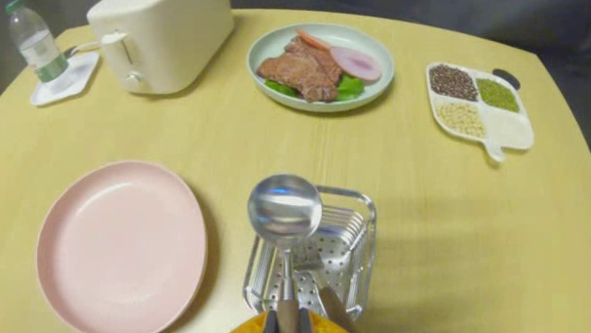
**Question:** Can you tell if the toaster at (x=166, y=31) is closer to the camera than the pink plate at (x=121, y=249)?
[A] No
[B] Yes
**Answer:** A

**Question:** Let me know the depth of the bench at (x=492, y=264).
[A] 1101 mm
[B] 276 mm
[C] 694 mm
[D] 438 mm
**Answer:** B

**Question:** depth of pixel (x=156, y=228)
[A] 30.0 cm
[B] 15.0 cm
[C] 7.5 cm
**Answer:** A

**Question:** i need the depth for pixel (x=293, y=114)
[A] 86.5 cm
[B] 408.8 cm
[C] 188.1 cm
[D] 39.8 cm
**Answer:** D

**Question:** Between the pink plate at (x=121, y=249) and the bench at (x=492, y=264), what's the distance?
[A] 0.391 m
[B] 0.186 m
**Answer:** A

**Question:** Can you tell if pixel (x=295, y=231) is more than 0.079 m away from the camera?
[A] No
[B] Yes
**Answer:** B

